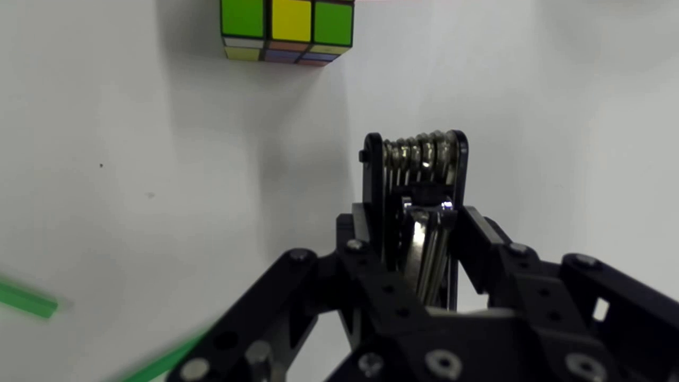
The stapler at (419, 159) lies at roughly 16.0 cm from the camera.
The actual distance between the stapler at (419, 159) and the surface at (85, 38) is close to 16.9 cm.
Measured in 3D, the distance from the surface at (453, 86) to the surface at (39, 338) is 27.2 cm.
